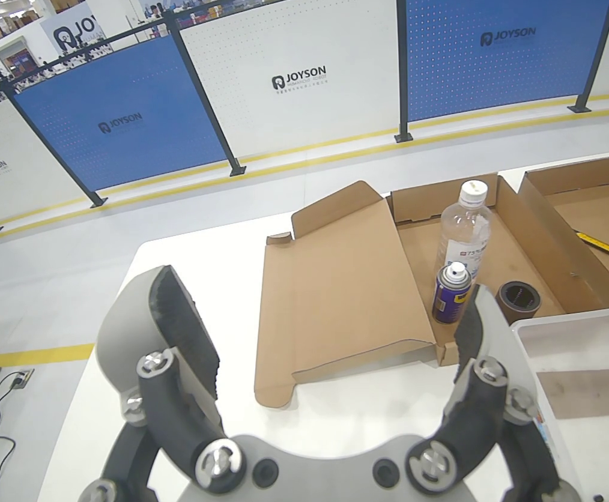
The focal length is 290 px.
Checking the spot at pixel (295, 23) against the spot at pixel (501, 199), the one with less depth is the spot at pixel (501, 199).
Measured from the camera, the closer of the spot at pixel (166, 90) and the spot at pixel (489, 272) is the spot at pixel (489, 272).
Comparing the spot at pixel (428, 189) with the spot at pixel (50, 41), the object at greater depth is the spot at pixel (50, 41).
From the viewpoint of this photo, the spot at pixel (315, 32) is 200 centimetres away.
